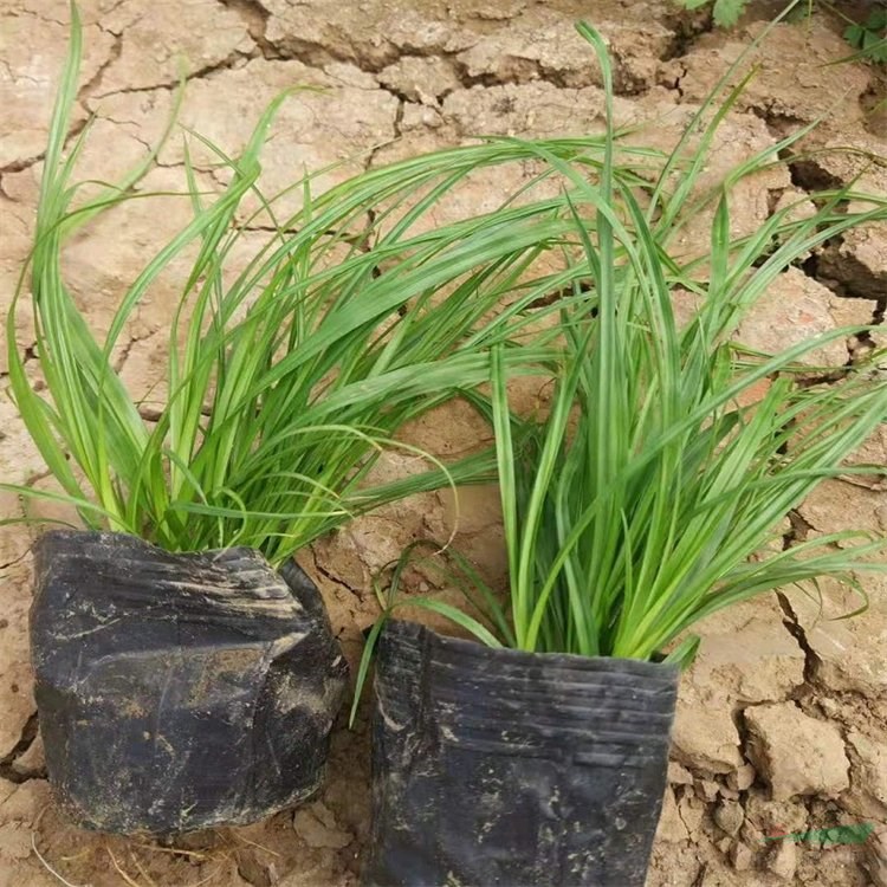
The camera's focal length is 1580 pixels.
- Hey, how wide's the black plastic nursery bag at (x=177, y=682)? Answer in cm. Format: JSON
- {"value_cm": 11.9}
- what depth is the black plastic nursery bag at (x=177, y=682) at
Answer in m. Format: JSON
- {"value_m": 0.592}
